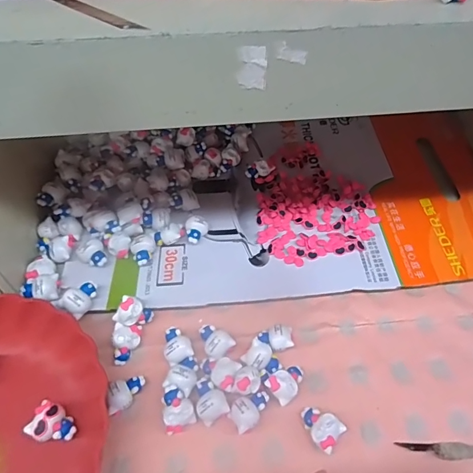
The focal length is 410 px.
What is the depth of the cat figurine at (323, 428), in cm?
33.5
